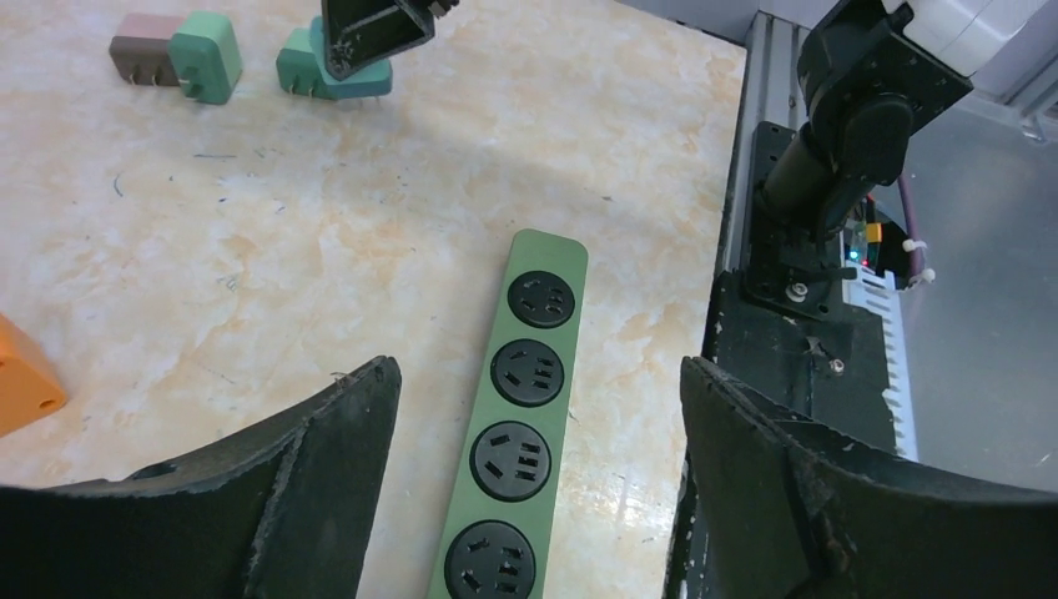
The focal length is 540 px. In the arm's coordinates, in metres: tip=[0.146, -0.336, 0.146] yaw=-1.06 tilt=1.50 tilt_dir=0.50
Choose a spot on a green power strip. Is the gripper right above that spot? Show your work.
Green power strip: at (490, 564)
Where the gripper would land: (501, 484)
Error right in the image ≈ -0.002 m
Error up in the image ≈ -0.032 m
Image right, in the arm's axes = (cos(yaw), sin(yaw)) = (cos(-1.06), sin(-1.06)) = (0.489, -0.872)
Image up, in the arm's axes = (-sin(yaw), cos(yaw)) = (0.872, 0.489)
Move = error right × image right + error up × image up = -0.002 × (0.489, -0.872) + (-0.032) × (0.872, 0.489) = (-0.029, -0.014) m
New position = tip + move = (0.146, -0.336) + (-0.029, -0.014) = (0.117, -0.350) m
Distance to move = √((-0.029)² + (-0.014)²) = 0.032 m
Lined up (within 0.02 m)? 0.032 ≥ 0.02, so no
